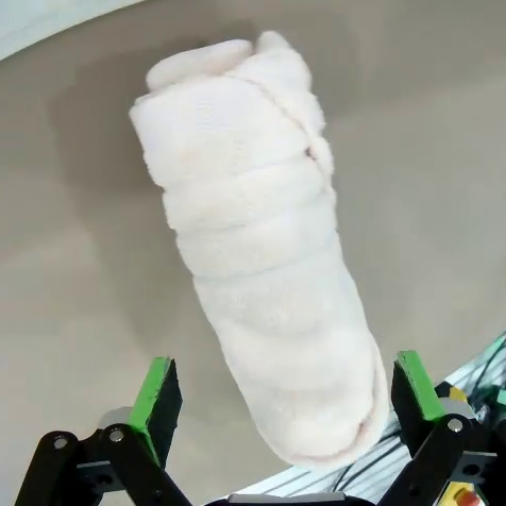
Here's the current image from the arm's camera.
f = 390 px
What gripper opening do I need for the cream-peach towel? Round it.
0.06m
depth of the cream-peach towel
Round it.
0.15m
